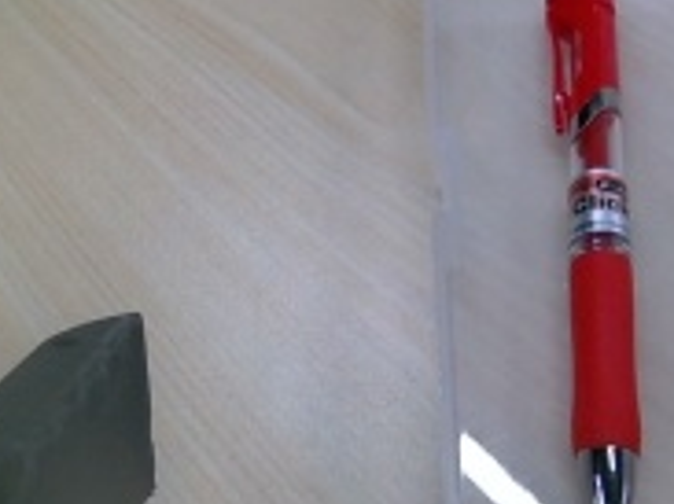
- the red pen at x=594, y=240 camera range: 15cm.
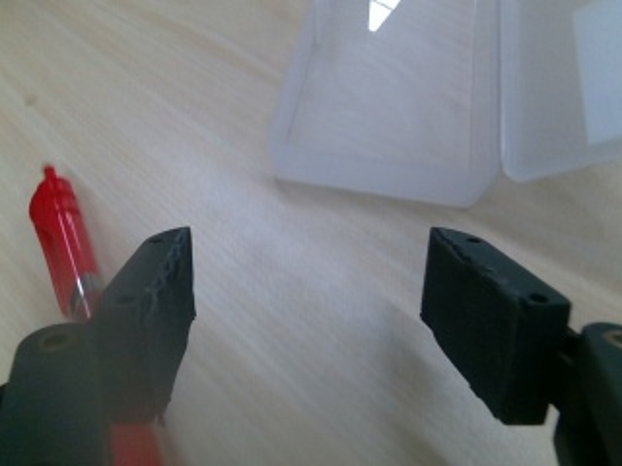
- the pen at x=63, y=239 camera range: 13cm.
